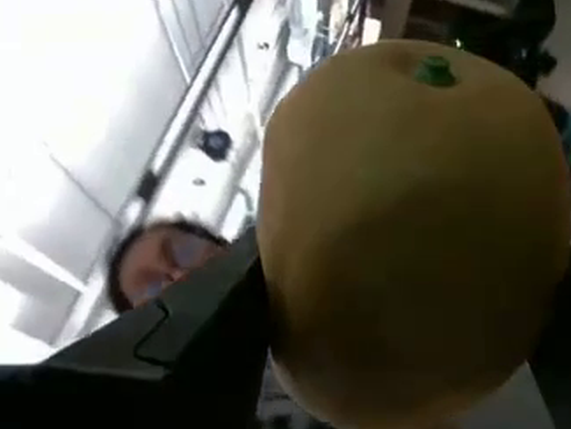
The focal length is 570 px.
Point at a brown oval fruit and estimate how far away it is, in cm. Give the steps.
Position in the image: (413, 227)
Endpoints: (259, 238), (570, 238)
Apparent span = 570 - 259 = 311 px
Physical span: about 4.5 cm
Depth = focal length * physical span / apparent span = 570 * 4.5 / 311 = 8.2 cm
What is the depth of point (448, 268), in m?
0.078
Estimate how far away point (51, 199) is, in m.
2.738
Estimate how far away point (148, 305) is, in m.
0.072
